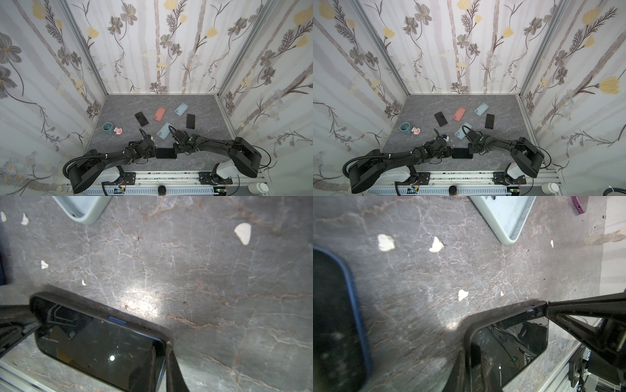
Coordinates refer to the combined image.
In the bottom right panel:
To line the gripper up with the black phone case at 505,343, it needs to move 3 centimeters right.
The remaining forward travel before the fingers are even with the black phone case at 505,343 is 2 centimeters.
